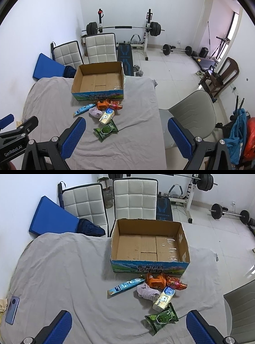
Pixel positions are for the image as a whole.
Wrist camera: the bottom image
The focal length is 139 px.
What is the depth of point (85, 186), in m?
0.970
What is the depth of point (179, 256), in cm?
66.4
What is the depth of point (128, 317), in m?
0.523
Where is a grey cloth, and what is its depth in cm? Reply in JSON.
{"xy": [64, 279], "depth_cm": 61.0}
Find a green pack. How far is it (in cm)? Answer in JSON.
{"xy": [161, 318], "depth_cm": 47.7}
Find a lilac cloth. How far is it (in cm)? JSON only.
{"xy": [147, 293], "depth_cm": 52.4}
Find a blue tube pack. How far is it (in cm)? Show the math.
Position in the image: (124, 286)
Opposite edges: (107, 293), (144, 278)
Span in the image = sqrt((144 - 107)^2 + (293 - 278)^2) = 40 px
Actual span ≈ 16.5 cm
Depth = focal length * actual span / span in the image = 139 * 16.5 / 40 = 57.3 cm
